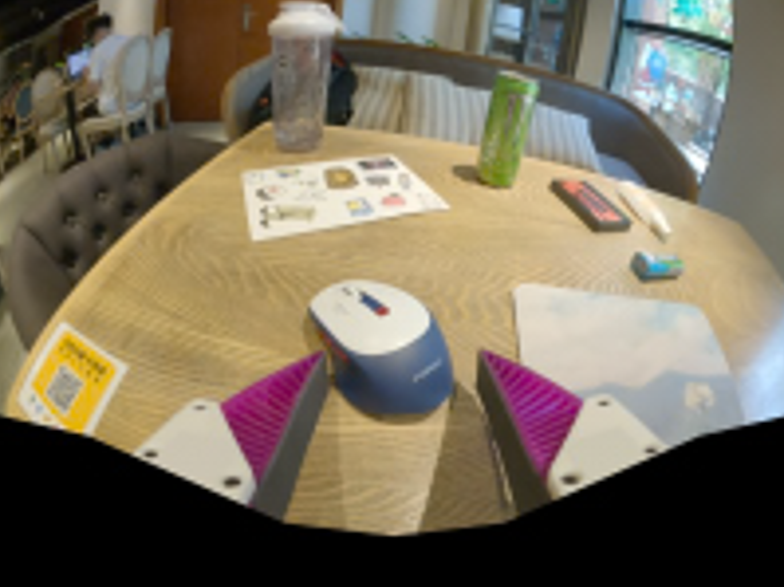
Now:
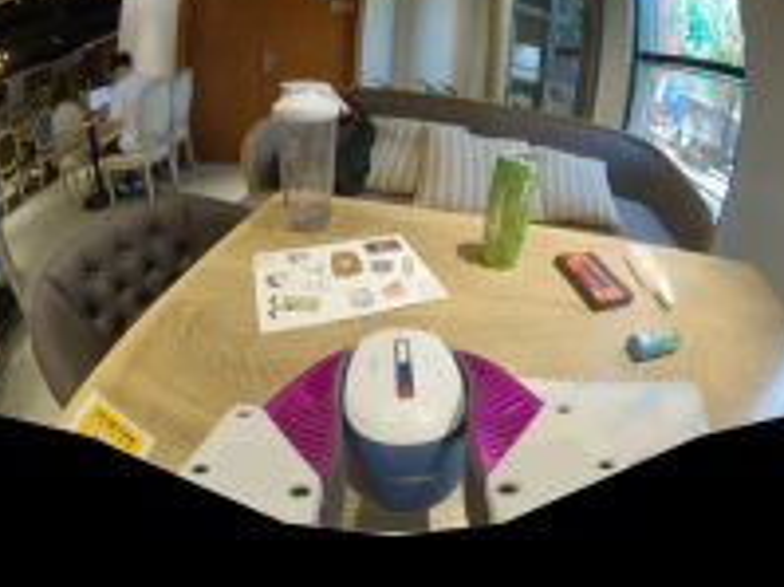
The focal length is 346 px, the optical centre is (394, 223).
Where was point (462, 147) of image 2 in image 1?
[446, 95]
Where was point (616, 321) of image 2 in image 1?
[618, 243]
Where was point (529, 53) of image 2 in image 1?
[513, 13]
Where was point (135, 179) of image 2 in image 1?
[112, 141]
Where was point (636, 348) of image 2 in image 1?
[642, 266]
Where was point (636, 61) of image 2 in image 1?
[620, 27]
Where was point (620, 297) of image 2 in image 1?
[619, 221]
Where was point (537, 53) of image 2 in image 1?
[521, 14]
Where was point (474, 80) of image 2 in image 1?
[455, 37]
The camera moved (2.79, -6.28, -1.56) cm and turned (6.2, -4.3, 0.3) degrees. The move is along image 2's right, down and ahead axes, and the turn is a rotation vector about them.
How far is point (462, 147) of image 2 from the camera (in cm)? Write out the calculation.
Same point in image 1: (446, 95)
Lens distortion: too large to triangulate
Depth ≈ 128.6 cm
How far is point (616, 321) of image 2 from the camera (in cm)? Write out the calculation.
Same point in image 1: (618, 243)
Lens distortion: too large to triangulate
Depth ≈ 36.5 cm
